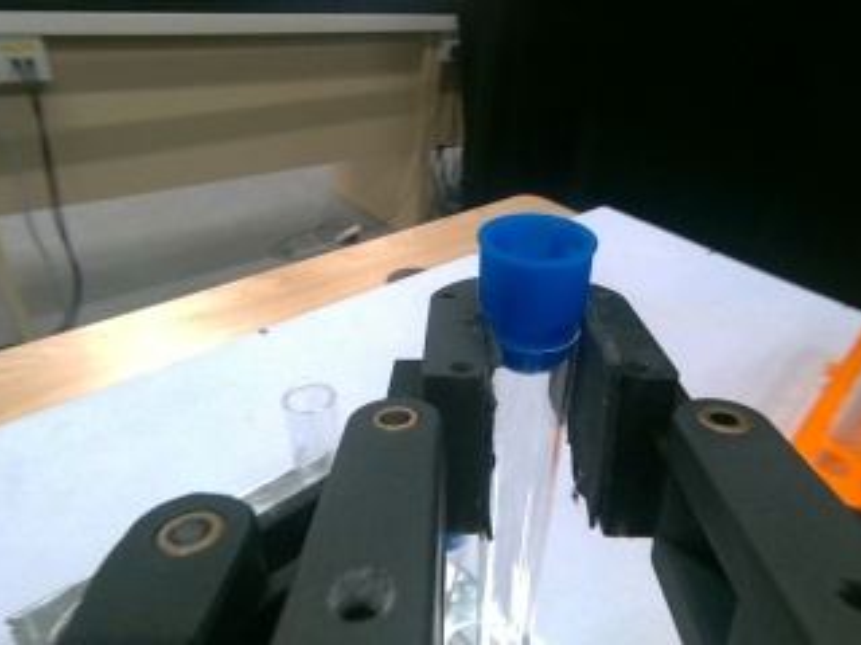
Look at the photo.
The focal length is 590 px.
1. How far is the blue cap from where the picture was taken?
Around 8.9 cm
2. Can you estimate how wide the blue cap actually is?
Around 1.7 cm
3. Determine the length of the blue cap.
Around 2.7 cm
